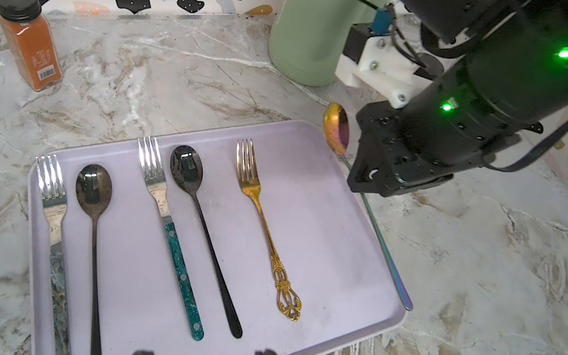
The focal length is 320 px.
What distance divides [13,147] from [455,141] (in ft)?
1.38

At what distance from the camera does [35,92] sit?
0.35 metres

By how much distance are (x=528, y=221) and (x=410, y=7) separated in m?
0.45

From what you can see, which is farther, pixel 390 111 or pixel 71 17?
pixel 71 17

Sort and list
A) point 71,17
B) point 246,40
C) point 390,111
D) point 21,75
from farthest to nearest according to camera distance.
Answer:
point 246,40 > point 71,17 > point 21,75 > point 390,111

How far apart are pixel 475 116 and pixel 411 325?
0.811 feet

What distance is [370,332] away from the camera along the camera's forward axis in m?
0.36

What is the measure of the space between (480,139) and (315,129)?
25.9cm

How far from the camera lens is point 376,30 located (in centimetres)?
30.5

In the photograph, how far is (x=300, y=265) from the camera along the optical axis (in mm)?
370

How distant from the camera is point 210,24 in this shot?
530mm

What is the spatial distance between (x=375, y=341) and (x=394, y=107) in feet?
0.75

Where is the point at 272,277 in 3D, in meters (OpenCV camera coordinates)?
(-0.016, 0.100, 0.350)

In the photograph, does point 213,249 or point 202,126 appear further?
point 202,126

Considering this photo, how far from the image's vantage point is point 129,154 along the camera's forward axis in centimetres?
35.6

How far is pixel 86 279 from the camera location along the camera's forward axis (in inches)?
10.84

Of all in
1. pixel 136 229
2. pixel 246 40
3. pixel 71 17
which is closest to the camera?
pixel 136 229

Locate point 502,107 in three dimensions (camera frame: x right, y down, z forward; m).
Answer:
(0.119, -0.037, 0.218)

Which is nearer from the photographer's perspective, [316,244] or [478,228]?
[316,244]

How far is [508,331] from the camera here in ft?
1.43

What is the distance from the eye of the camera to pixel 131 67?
0.42 meters

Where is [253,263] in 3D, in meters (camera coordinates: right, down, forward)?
(-0.035, 0.087, 0.349)
